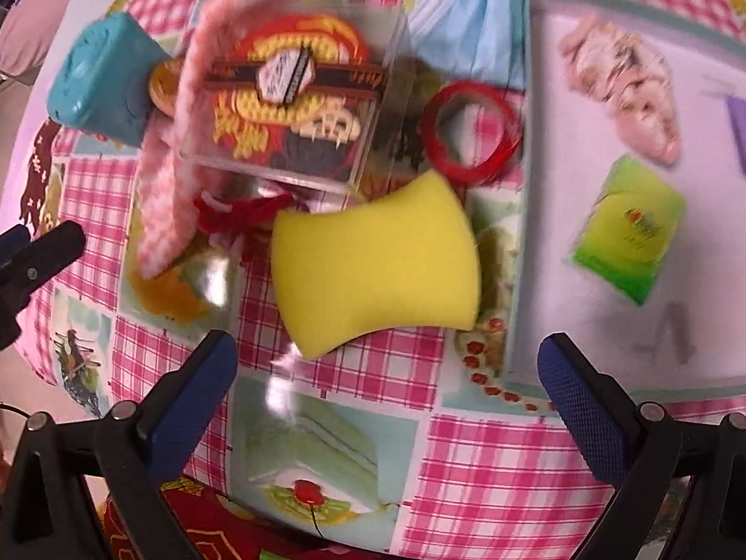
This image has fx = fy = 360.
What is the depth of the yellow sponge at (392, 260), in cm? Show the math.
Actual size ≈ 9.9 cm
Edges: (272, 283), (475, 245)
Apparent size = √((475 - 272)² + (283 - 245)²) = 207 px
Distance = focal length · actual size / apparent size = 360 · 9.9 / 207 = 17.2 cm
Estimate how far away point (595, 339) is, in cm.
16.5
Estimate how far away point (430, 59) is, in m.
0.186
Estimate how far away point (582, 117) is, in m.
0.181
